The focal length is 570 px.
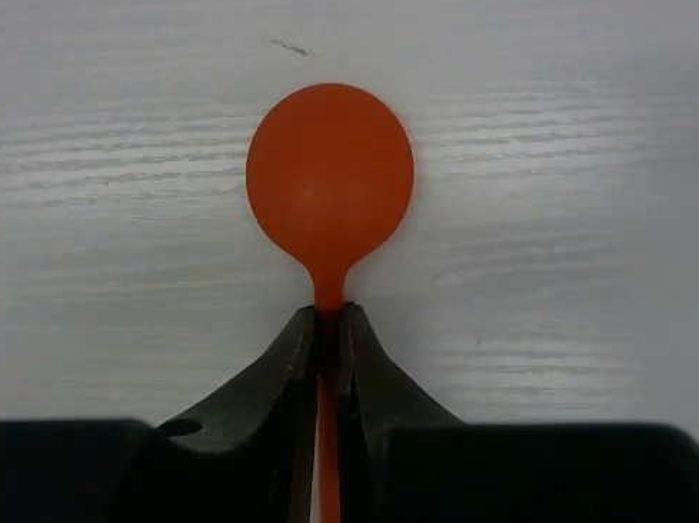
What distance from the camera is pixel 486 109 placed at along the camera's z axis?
0.138 meters

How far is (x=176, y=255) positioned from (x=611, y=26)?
0.123m

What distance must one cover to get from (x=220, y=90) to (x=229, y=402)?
0.085 meters

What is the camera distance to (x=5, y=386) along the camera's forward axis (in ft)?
0.519

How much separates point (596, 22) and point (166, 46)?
105 millimetres

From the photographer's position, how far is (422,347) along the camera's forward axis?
151 mm

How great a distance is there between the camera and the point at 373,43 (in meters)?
0.136

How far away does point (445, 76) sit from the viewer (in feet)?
0.450

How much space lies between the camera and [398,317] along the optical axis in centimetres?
15.0

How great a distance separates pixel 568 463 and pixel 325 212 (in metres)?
0.103

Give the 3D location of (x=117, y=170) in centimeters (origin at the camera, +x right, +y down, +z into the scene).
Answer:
(-6.0, -2.3, 14.5)

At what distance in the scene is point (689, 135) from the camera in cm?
13.7

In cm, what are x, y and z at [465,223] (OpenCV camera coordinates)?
(3.0, -1.0, 14.4)

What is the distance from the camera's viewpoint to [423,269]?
14.7cm
